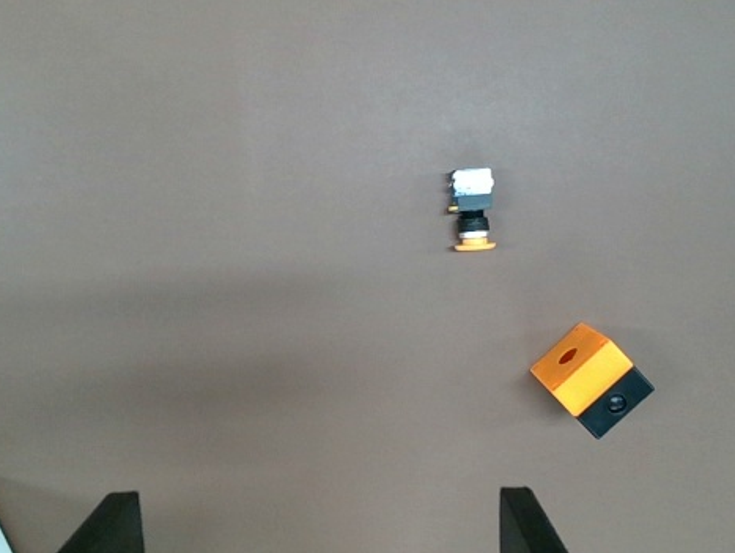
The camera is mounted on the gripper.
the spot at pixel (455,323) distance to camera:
612 mm.
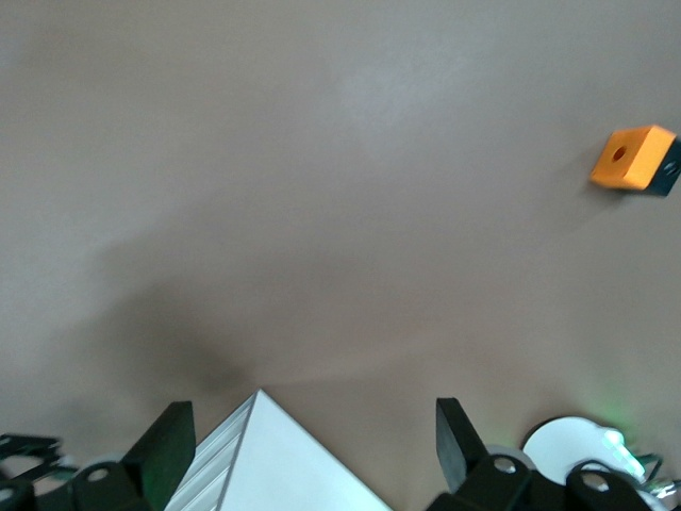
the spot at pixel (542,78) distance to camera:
561 mm.
